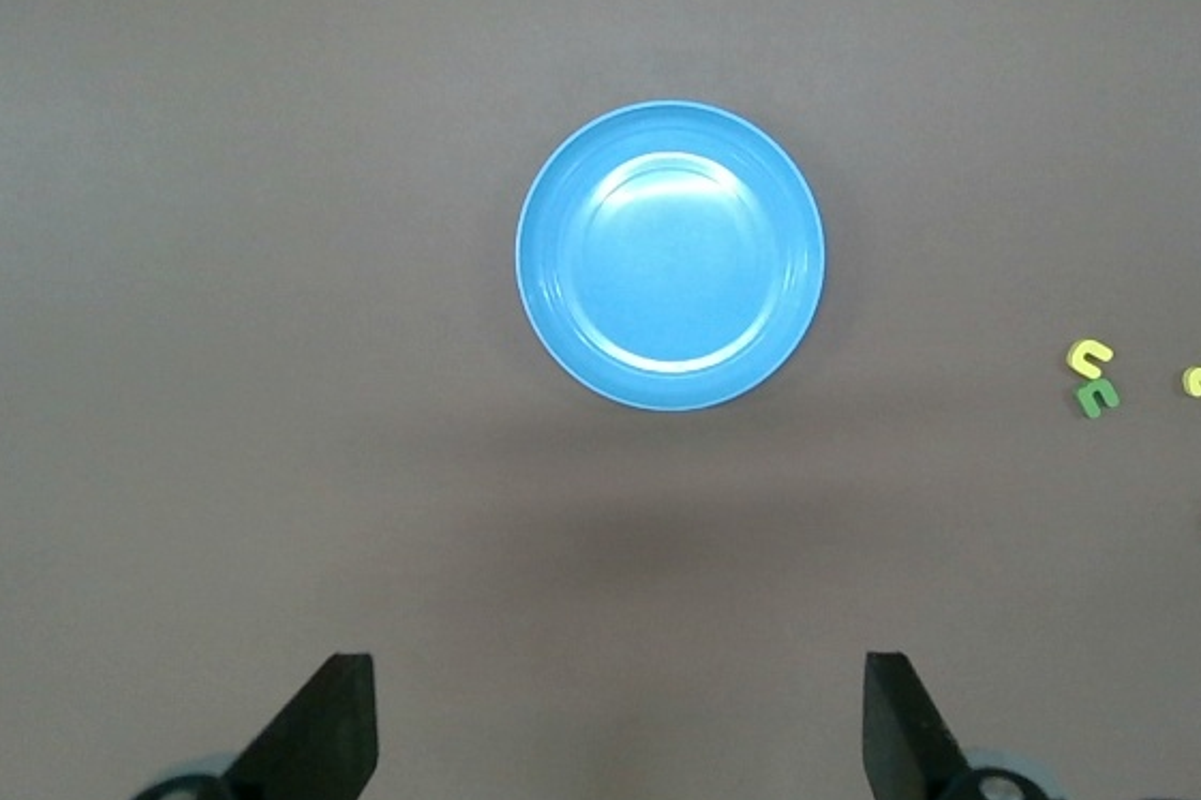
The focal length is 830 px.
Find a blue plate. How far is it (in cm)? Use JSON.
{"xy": [673, 253], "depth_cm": 54.7}
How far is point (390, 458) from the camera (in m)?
0.577
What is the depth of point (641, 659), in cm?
59.8
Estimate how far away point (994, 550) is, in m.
0.583
